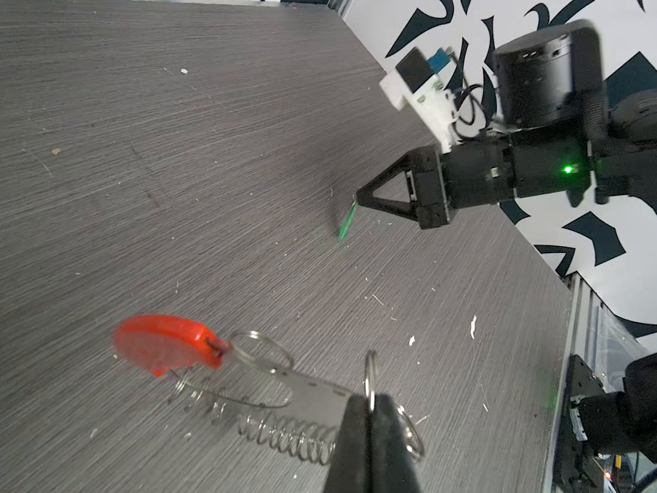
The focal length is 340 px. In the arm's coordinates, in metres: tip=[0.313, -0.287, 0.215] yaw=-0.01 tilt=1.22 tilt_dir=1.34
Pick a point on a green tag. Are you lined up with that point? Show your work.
Green tag: at (347, 224)
Going straight down, the gripper lands at: (213, 479)
Offset right in the picture ≈ 0.091 m
Offset up in the picture ≈ 0.243 m
Picture right, in the arm's axes = (cos(yaw), sin(yaw)) = (cos(-0.01), sin(-0.01)) = (1.000, -0.010)
Picture up, in the arm's axes = (-sin(yaw), cos(yaw)) = (0.010, 1.000)
Move = offset right × picture right + offset up × picture up = 0.091 × (1.000, -0.010) + 0.243 × (0.010, 1.000) = (0.093, 0.242) m
Goal = tip + move = (0.313, -0.287) + (0.093, 0.242) = (0.406, -0.045) m
Length of the move = √(0.093² + 0.242²) = 0.259 m
Lined up (within 0.02 m)? 0.259 ≥ 0.02, so no
